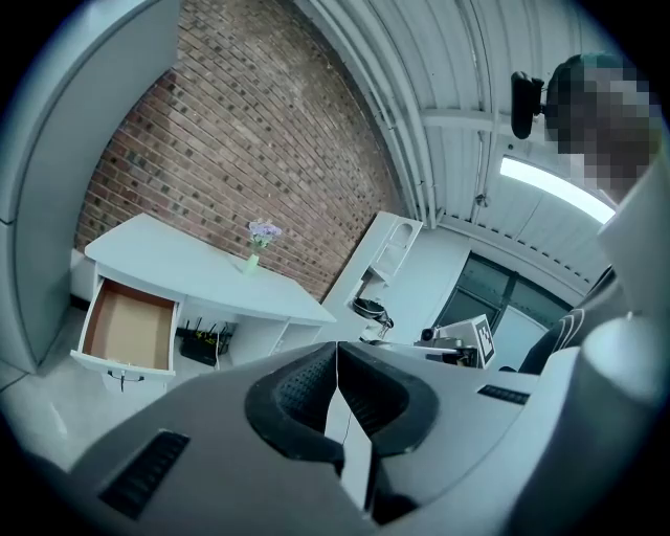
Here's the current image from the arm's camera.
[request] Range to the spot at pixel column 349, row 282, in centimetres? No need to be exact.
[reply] Looks like 183 cm.
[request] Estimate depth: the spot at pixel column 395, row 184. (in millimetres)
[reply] It's 2135 mm away.
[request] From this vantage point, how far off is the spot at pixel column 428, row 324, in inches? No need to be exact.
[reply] It's 97 in away.
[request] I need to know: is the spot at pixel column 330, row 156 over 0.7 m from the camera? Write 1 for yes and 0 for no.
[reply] 1
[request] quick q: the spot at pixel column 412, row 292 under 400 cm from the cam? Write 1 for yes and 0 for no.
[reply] 1
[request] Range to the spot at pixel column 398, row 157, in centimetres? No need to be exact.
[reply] Roughly 172 cm from the viewpoint.
